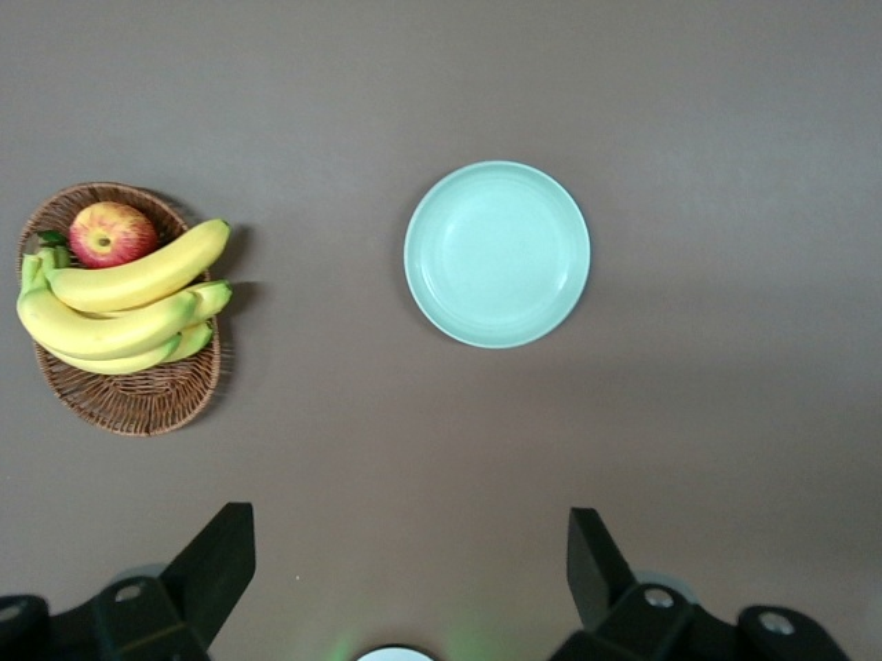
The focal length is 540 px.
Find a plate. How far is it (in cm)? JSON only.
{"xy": [499, 254], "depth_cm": 59.1}
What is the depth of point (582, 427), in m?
0.638
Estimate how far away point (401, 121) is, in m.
0.566
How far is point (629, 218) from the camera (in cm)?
58.8
